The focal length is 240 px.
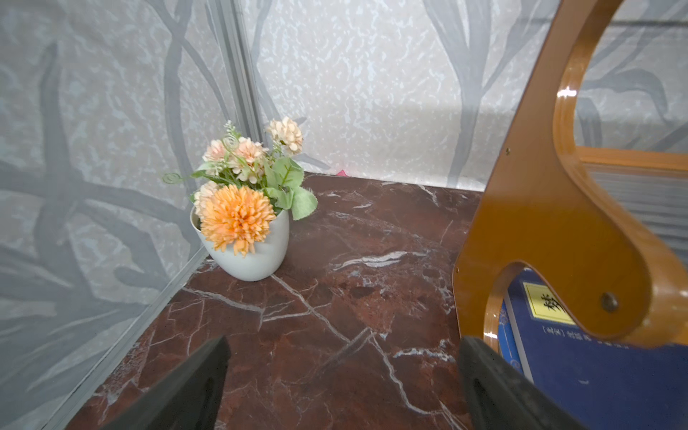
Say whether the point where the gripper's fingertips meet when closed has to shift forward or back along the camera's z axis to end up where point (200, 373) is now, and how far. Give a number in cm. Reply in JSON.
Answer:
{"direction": "back", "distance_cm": 1.8}

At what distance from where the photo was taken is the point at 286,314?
0.840 feet

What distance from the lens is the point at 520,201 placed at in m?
0.158

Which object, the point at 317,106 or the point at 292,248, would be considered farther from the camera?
the point at 317,106

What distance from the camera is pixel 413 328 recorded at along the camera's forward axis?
0.244 metres

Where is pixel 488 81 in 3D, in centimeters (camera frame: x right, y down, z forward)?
(22.1, -18.9, 36.6)

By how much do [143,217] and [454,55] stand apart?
0.475 metres

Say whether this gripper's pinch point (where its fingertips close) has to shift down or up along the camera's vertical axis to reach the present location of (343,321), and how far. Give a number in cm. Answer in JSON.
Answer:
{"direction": "down", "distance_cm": 5.4}

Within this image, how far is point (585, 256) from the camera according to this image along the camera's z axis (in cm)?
10.3

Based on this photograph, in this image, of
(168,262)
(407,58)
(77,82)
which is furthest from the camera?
(407,58)

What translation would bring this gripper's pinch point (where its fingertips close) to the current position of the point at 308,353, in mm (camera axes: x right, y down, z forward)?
(-32, 73, 131)

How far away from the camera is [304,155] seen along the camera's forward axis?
1.633ft

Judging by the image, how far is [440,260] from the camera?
1.015ft

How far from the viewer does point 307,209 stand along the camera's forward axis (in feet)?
0.835

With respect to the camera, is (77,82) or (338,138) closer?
(77,82)

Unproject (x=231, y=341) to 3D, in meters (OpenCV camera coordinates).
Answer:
(-0.109, 0.117, 0.235)

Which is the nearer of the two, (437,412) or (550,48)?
(550,48)

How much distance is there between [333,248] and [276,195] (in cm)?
11.9

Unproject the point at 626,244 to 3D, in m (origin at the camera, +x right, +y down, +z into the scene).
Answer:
(0.102, 0.010, 0.087)

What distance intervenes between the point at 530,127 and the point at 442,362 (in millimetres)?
193

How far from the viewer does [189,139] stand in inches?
13.89

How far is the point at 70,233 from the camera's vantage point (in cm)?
23.4

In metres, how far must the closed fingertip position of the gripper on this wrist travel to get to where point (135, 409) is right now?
0.063

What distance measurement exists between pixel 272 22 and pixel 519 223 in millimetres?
426

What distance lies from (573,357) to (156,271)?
44.5 cm

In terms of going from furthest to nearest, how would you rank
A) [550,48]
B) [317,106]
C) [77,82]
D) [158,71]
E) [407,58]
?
[317,106] > [407,58] > [158,71] > [77,82] > [550,48]

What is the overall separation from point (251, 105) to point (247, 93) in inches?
0.72
